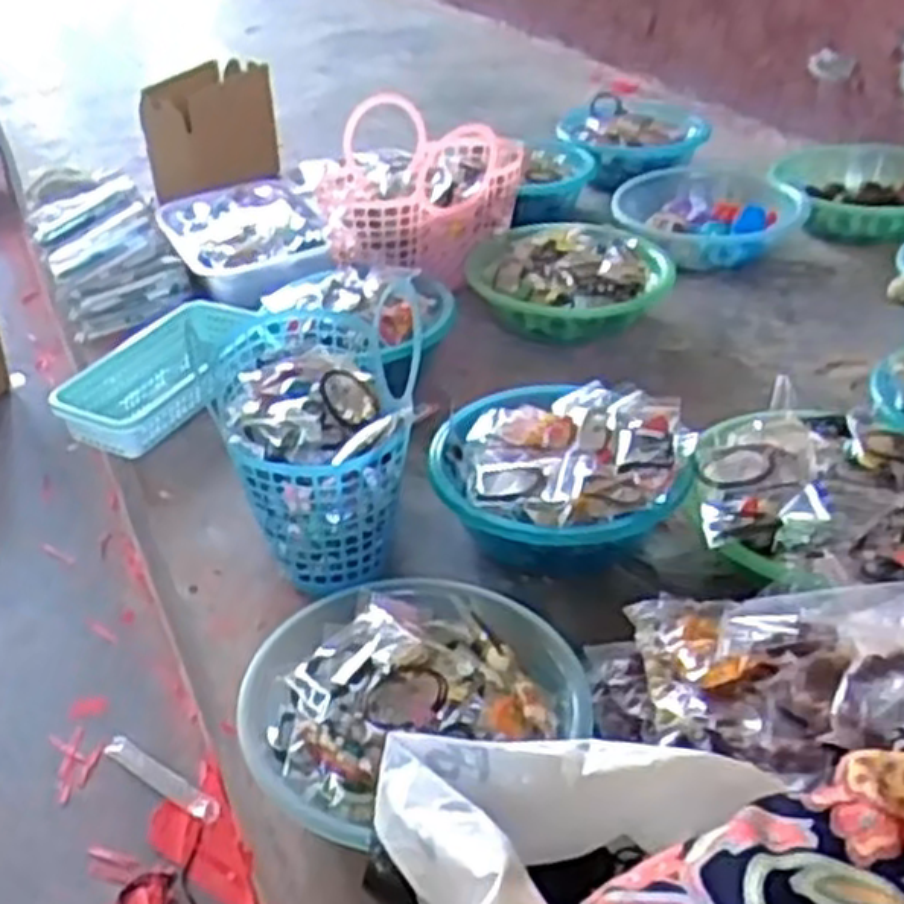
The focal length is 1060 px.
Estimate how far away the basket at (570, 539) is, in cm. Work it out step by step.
Opposite edges: (428, 475), (692, 475)
Real span ≈ 23.8 cm
Span in pixels = 692 − 428 = 264 px
Distance from the camera = focal length × real span / span in pixels = 1060 × 23.8 / 264 = 95.6 cm
